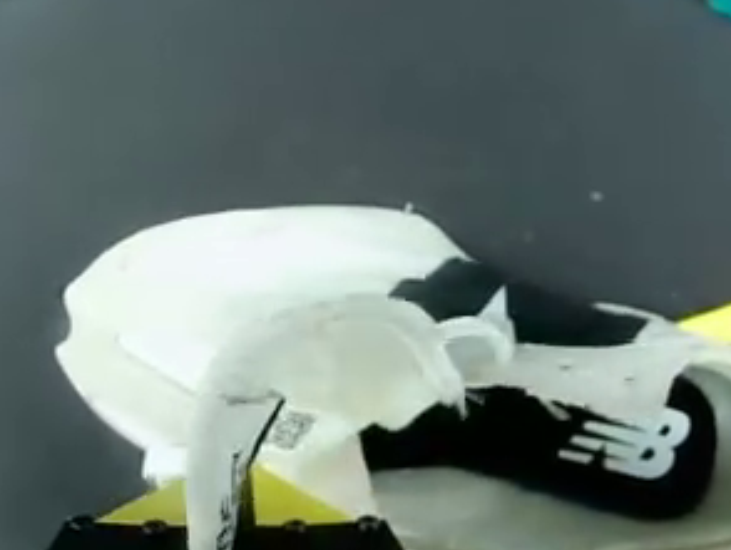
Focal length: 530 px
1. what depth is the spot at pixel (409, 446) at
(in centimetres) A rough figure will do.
18
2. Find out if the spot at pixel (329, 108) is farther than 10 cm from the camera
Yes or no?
Yes.
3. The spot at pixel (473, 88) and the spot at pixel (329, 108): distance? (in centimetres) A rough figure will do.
6
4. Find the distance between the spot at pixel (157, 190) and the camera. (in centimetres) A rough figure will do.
21
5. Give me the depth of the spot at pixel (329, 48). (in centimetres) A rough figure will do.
22
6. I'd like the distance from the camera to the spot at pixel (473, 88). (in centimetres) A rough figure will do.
22
